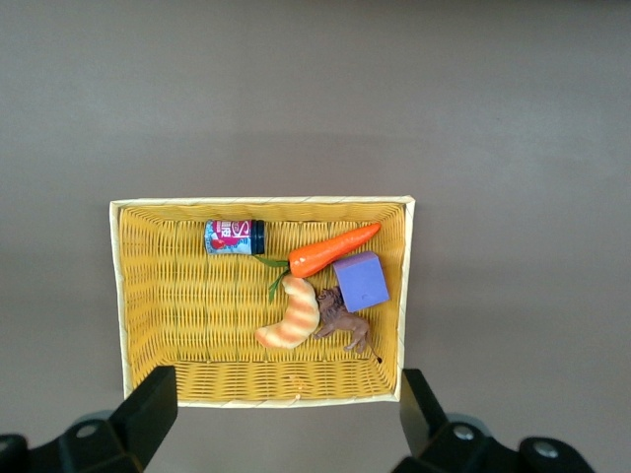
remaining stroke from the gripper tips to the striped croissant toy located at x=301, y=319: 36.7 cm
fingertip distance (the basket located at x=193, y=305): 44.0 cm
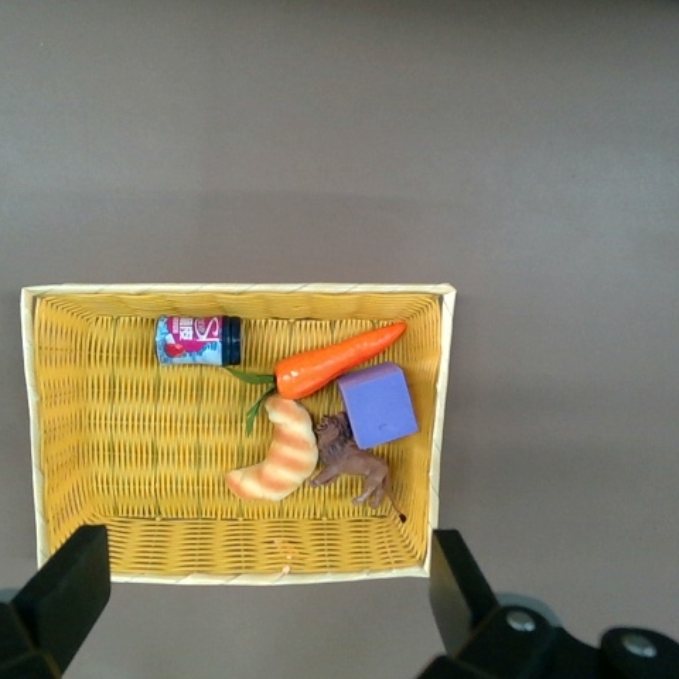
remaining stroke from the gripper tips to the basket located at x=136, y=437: 39.9 cm
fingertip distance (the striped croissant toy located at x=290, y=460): 38.3 cm
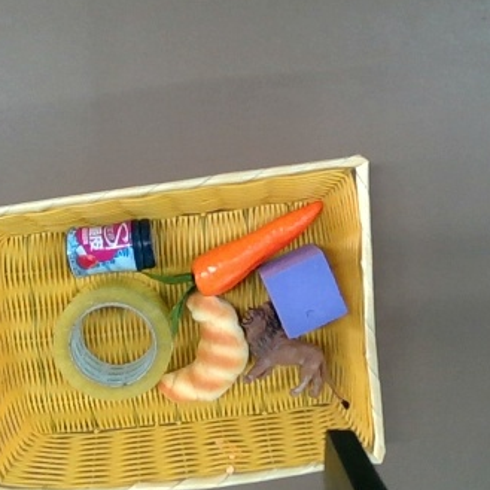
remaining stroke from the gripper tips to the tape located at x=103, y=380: 37.8 cm
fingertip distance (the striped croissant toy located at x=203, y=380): 40.7 cm
